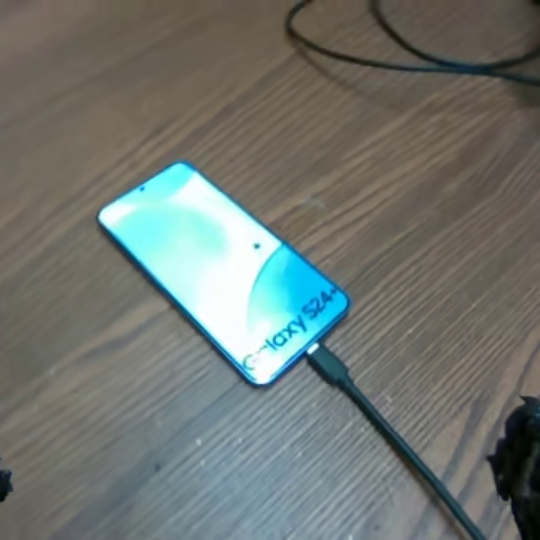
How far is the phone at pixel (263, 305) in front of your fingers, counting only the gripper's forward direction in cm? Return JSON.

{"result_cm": 16.4}

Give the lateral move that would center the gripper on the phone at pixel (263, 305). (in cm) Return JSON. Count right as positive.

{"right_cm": 1.5}

